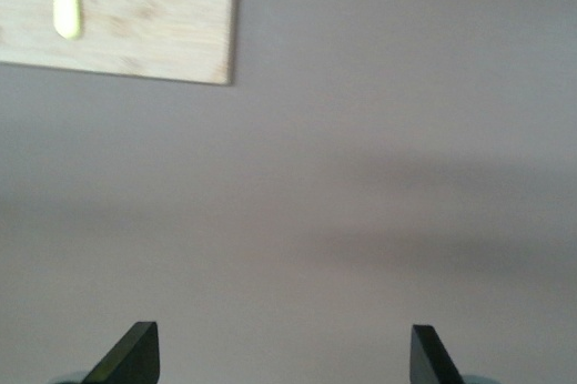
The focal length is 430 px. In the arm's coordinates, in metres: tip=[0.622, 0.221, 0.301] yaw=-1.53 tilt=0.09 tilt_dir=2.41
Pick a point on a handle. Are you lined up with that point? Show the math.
Handle: pixel (67, 9)
Spot straight below the gripper: (322, 182)
Gap right in the picture ≈ -0.254 m
Gap up in the picture ≈ 0.180 m
Picture right, in the arm's axes = (cos(yaw), sin(yaw)) = (cos(-1.53), sin(-1.53)) = (0.041, -0.999)
Picture up, in the arm's axes = (-sin(yaw), cos(yaw)) = (0.999, 0.041)
Move = gap right * picture right + gap up * picture up = -0.254 * (0.041, -0.999) + 0.180 * (0.999, 0.041) = (0.169, 0.261) m
Target = tip + move = (0.622, 0.221) + (0.169, 0.261) = (0.791, 0.482) m
Distance to move = sqrt(0.169^2 + 0.261^2) = 0.311 m
Lined up (within 0.02 m)? 0.311 >= 0.02, so no
